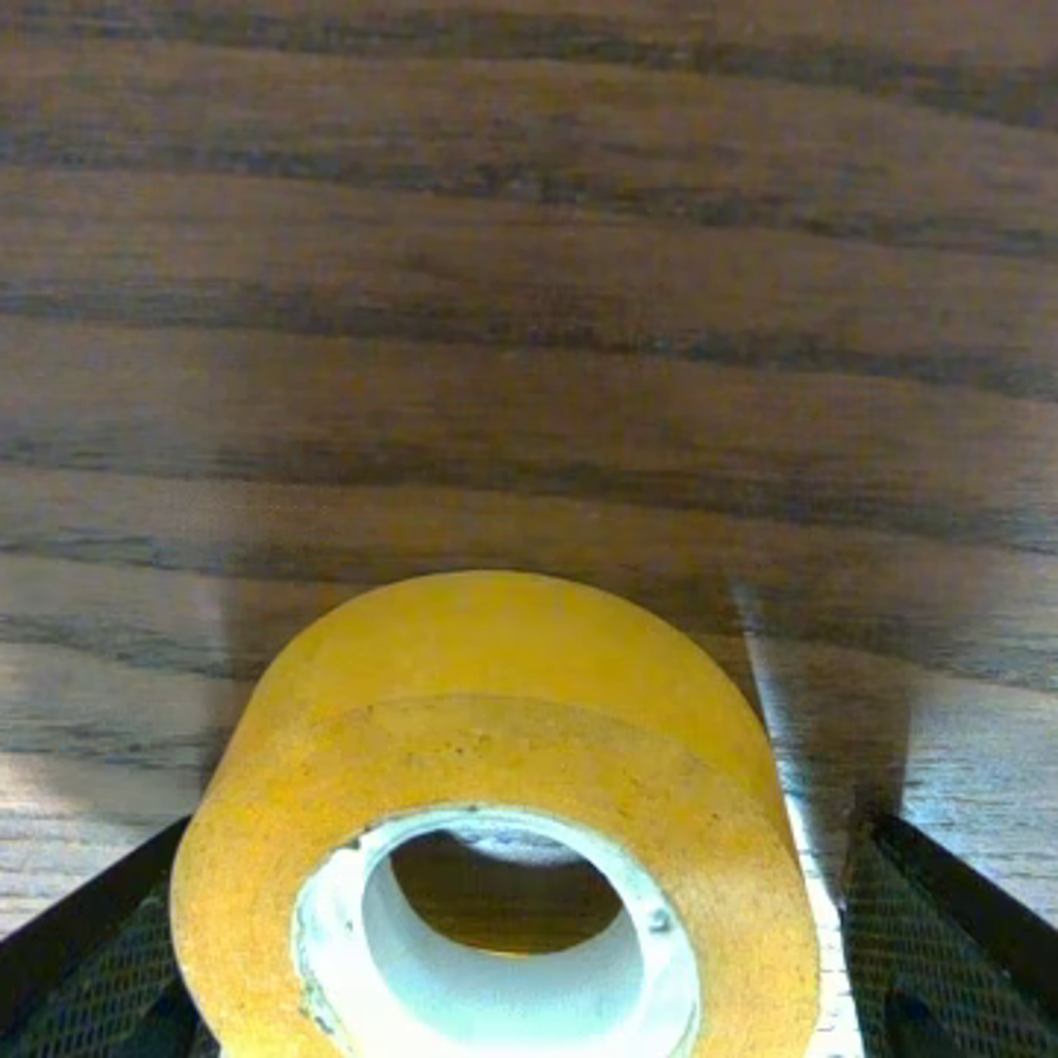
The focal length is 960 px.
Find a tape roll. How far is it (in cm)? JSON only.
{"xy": [486, 703], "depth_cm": 6.5}
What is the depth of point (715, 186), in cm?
6.8
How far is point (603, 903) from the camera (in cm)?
9.5
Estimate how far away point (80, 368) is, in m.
0.075
